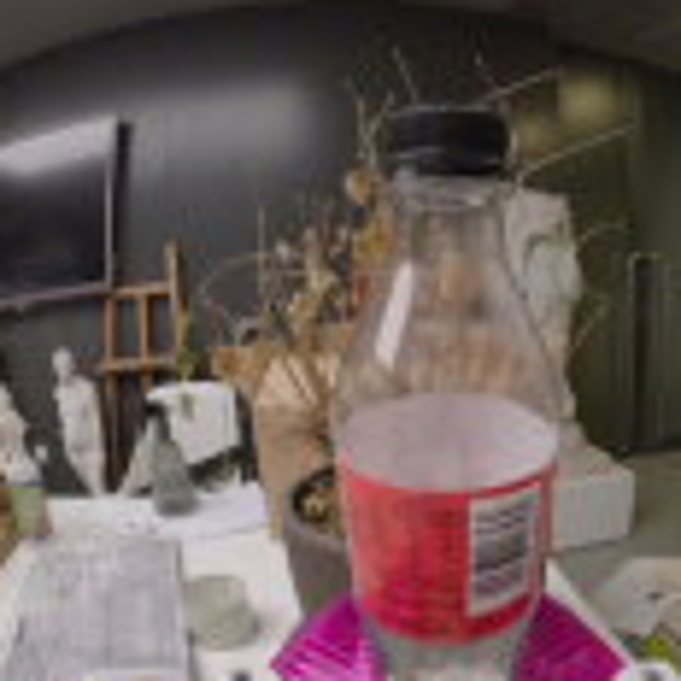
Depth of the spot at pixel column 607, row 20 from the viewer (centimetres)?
About 221.9 cm.
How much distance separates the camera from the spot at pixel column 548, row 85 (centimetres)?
About 248.3 cm.
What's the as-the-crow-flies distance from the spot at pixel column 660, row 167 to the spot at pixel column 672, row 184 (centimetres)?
About 14.5 cm.
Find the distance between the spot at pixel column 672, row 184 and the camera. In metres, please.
About 2.696 m.
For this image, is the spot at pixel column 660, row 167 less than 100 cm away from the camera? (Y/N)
N.
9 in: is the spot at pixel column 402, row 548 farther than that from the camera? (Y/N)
N.
